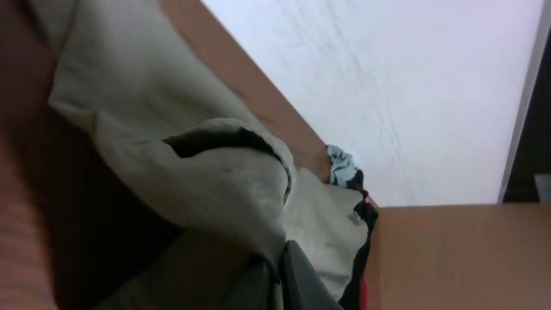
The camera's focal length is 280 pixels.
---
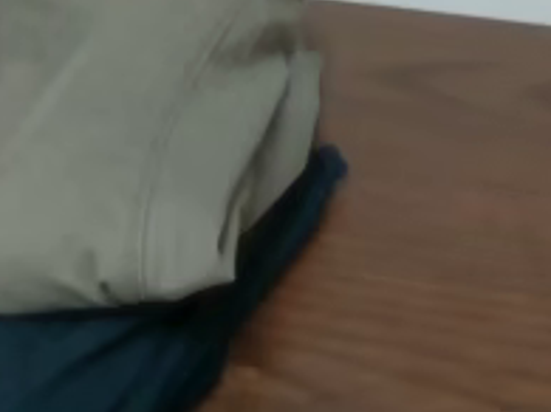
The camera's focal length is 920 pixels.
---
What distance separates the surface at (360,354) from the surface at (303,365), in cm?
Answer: 2.2 centimetres
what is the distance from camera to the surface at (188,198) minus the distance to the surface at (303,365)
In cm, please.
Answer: -5.6 centimetres
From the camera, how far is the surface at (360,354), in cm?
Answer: 34.5 centimetres
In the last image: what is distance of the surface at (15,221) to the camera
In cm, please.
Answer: 29.3 centimetres
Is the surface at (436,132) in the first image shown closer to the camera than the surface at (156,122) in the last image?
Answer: no
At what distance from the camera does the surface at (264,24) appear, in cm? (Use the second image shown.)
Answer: 32.8 centimetres
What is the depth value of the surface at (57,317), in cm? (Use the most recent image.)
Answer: 30.5 centimetres
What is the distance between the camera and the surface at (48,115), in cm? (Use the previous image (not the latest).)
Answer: 20.7 centimetres
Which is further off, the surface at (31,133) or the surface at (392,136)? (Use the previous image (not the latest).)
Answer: the surface at (392,136)
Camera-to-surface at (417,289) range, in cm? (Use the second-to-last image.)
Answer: 86.8 centimetres
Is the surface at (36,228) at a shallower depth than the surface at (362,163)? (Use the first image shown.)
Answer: yes
